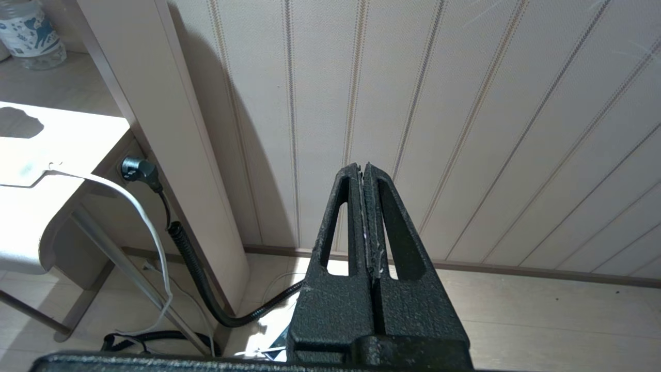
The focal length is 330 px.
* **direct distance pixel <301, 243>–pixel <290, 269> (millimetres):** 133
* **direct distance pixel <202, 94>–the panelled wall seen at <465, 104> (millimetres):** 633
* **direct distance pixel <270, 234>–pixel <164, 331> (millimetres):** 474
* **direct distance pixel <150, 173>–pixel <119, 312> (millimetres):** 957
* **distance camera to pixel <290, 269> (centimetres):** 129.1
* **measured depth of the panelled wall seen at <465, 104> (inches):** 31.5
